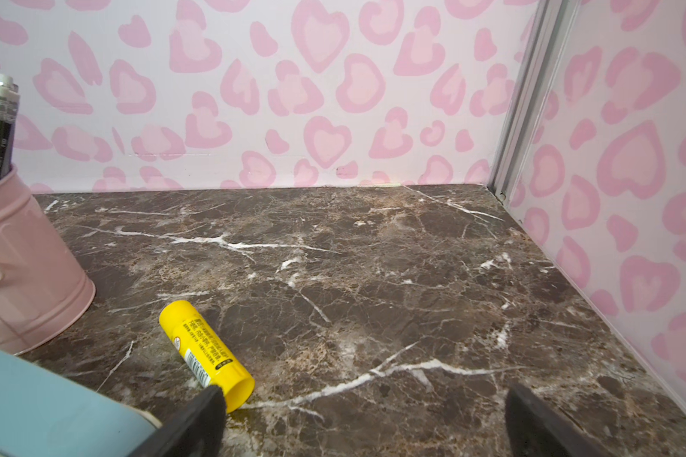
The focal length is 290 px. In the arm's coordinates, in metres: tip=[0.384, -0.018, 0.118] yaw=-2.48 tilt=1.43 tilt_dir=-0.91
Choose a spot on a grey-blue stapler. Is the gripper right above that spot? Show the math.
Grey-blue stapler: pixel (43, 407)
Spot straight below the gripper: below the picture
Gap right in the picture ≈ -0.162 m
Gap up in the picture ≈ 0.023 m
Picture right, in the arm's axes = (cos(yaw), sin(yaw)) = (cos(-2.48), sin(-2.48)) = (-0.789, -0.614)
Picture up, in the arm's axes = (-sin(yaw), cos(yaw)) = (0.614, -0.789)
Move = gap right * picture right + gap up * picture up = -0.162 * (-0.789, -0.614) + 0.023 * (0.614, -0.789) = (0.142, 0.081) m
Target = tip + move = (0.384, -0.018) + (0.142, 0.081) = (0.526, 0.063) m
Distance to move = sqrt(0.142^2 + 0.081^2) = 0.163 m
Lined up (within 0.02 m)? 0.163 >= 0.02, so no
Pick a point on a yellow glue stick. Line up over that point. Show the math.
Yellow glue stick: pixel (206, 351)
Spot straight below the gripper: below the picture
Gap right in the picture ≈ -0.112 m
Gap up in the picture ≈ 0.074 m
Picture right, in the arm's axes = (cos(yaw), sin(yaw)) = (cos(-2.48), sin(-2.48)) = (-0.789, -0.614)
Picture up, in the arm's axes = (-sin(yaw), cos(yaw)) = (0.614, -0.789)
Move = gap right * picture right + gap up * picture up = -0.112 * (-0.789, -0.614) + 0.074 * (0.614, -0.789) = (0.134, 0.010) m
Target = tip + move = (0.384, -0.018) + (0.134, 0.010) = (0.518, -0.008) m
Distance to move = sqrt(0.134^2 + 0.010^2) = 0.134 m
Already lined up (within 0.02 m)? 0.134 >= 0.02, so no
